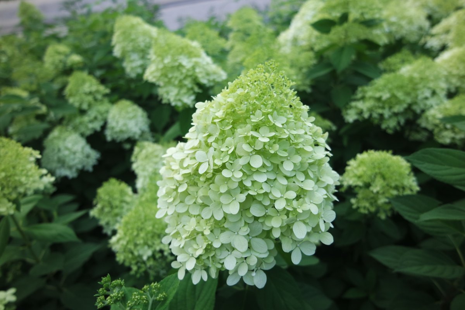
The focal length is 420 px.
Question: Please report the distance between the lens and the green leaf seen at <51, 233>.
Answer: Depth: 63.5 centimetres.

